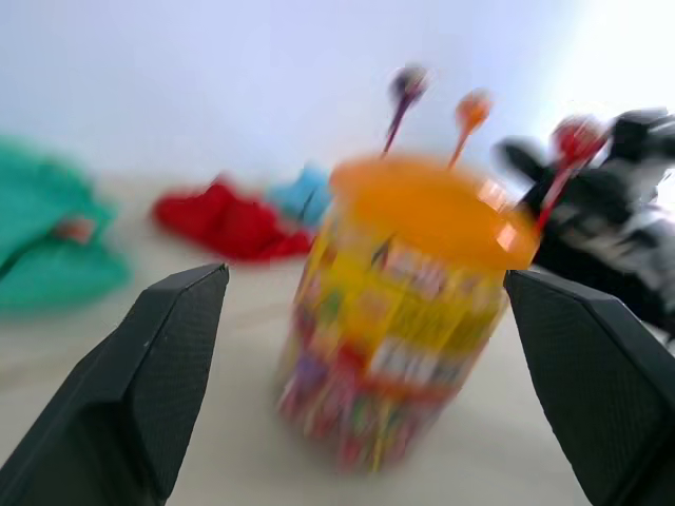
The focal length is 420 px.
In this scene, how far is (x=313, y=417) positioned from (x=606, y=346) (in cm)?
25.0

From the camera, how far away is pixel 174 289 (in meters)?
0.07

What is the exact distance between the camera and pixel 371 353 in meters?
0.24

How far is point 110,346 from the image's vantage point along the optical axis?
0.06 meters

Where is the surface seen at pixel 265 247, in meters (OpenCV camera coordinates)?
(-0.090, -0.010, 0.524)

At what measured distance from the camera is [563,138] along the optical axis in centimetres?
24.5

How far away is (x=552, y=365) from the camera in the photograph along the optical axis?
8.1 centimetres

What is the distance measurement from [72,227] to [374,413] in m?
0.28

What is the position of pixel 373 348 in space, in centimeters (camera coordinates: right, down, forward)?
(2.1, 5.4, 24.3)

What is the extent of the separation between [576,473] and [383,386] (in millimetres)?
183

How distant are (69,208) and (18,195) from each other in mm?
35

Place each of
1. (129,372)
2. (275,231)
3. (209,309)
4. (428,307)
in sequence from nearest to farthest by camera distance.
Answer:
(129,372) < (209,309) < (428,307) < (275,231)

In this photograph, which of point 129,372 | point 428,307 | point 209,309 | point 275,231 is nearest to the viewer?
point 129,372

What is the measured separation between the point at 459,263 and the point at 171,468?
0.17 metres

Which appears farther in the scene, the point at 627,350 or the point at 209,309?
the point at 209,309

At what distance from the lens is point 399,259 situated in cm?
22.5

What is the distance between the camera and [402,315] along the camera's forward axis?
0.23 meters

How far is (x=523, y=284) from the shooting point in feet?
0.32

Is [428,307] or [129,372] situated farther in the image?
[428,307]

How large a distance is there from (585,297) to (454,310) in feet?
0.49

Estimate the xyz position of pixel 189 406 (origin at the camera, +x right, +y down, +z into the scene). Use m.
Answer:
(-0.027, 0.028, 0.077)

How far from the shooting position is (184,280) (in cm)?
8.1

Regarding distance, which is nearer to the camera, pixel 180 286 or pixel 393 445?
pixel 180 286
